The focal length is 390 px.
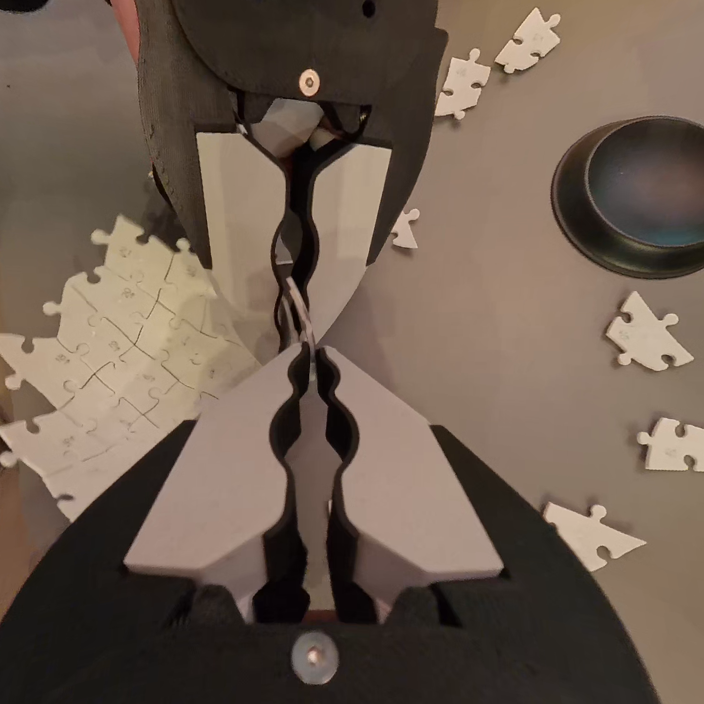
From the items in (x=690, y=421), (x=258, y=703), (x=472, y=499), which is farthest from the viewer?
(x=690, y=421)

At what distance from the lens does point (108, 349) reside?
0.174 metres

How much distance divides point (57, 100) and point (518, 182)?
0.941 feet

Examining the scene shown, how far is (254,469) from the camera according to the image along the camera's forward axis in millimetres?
78

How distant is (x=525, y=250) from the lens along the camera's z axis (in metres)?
0.222

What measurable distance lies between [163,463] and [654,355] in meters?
0.221

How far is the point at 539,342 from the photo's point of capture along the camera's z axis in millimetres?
207

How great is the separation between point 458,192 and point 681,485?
7.01 inches

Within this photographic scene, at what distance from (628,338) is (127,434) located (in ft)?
0.794

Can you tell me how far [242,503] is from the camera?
70mm

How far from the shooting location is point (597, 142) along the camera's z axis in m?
0.225

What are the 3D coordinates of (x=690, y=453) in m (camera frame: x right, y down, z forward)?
(0.151, 0.048, 0.190)

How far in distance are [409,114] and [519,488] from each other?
0.161 metres

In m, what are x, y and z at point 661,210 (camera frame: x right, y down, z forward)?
(0.146, -0.065, 0.213)

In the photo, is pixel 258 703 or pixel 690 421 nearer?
pixel 258 703

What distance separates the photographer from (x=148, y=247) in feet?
0.569

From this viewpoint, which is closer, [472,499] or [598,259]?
[472,499]

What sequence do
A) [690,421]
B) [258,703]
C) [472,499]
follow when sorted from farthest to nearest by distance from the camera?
1. [690,421]
2. [472,499]
3. [258,703]

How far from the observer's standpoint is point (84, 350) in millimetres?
169

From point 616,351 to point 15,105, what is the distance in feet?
1.255

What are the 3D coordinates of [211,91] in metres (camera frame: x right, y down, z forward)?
(-0.040, -0.071, 0.113)

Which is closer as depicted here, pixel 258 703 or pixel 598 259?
pixel 258 703

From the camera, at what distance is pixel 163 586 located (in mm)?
55
